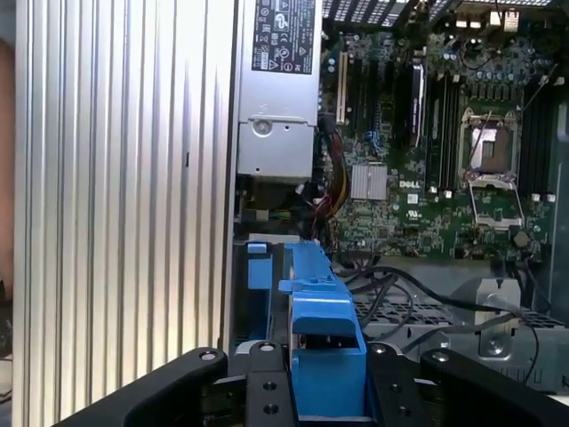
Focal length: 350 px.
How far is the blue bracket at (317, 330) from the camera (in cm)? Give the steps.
Actual size ~ 2.0 cm
Edge pixels: (294, 334), (358, 325)
Size in the image = sqrt((358 - 294)**2 + (334 - 325)**2) = 65 px
Distance from the camera = focal length * actual size / size in the image = 350 * 2.0 / 65 = 10.8 cm
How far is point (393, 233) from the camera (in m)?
0.46
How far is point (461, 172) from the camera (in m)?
0.46
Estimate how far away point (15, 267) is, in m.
0.48
